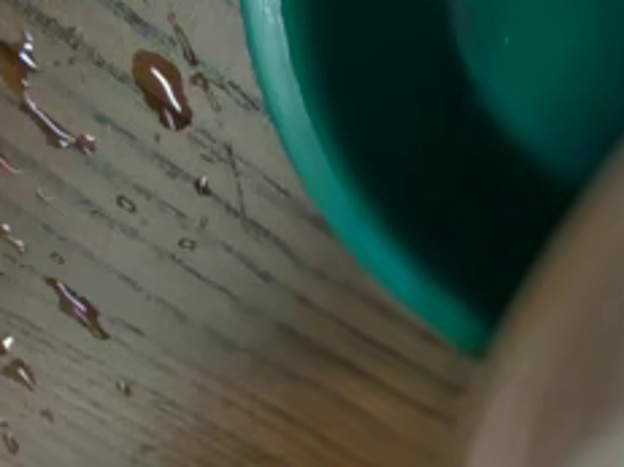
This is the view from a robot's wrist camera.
Input: How far is the spot at (430, 268) from me, looking through this camera in millimeters?
Output: 80
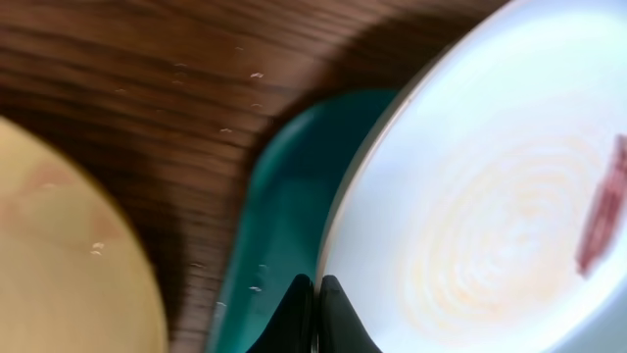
Input: How far is the spot at (313, 72) from me, looking through this camera in millimeters?
Output: 127
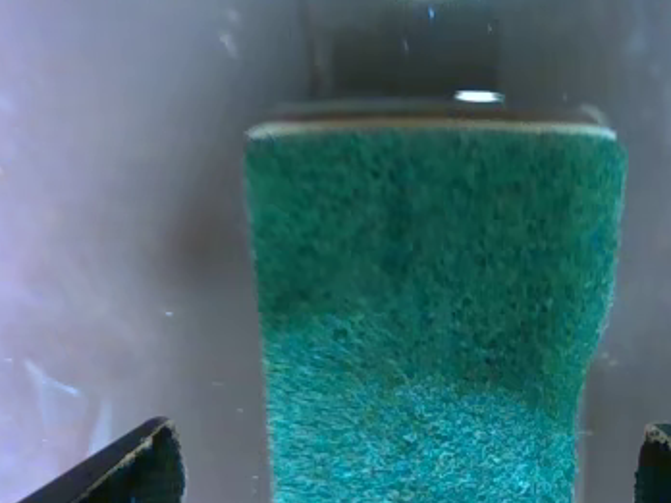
Input: How far is the spot at (367, 251) from me, looking through this camera in millimeters?
Output: 93
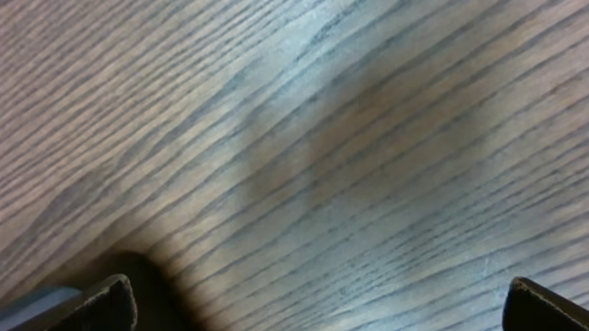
Input: How far is the spot at (386, 142) from me, looking through this camera in millimeters?
Output: 163
